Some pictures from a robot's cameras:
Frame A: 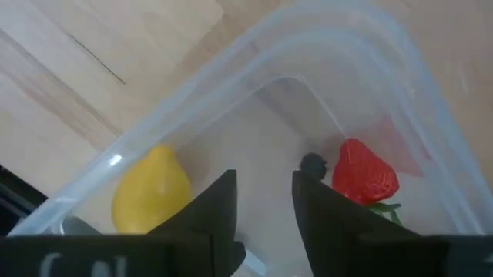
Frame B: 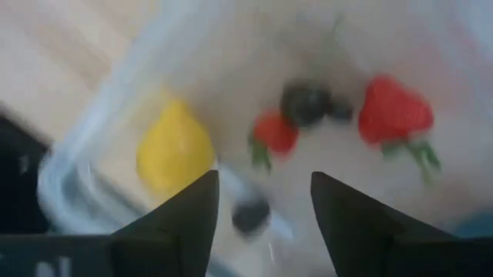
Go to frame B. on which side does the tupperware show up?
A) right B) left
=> B) left
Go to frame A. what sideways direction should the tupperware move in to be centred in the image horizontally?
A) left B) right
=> A) left
